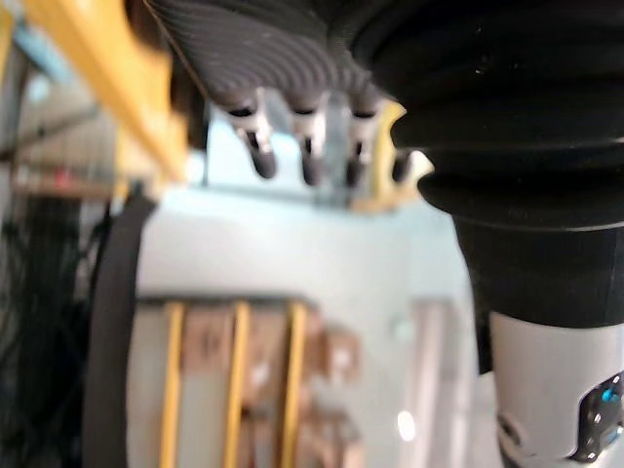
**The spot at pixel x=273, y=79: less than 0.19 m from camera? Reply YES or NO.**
YES

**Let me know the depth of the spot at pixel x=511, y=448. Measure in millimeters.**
Roughly 73 mm from the viewpoint.

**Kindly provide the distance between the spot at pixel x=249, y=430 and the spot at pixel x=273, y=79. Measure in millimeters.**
Just about 1462 mm.

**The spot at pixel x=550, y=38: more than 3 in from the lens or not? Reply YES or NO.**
NO

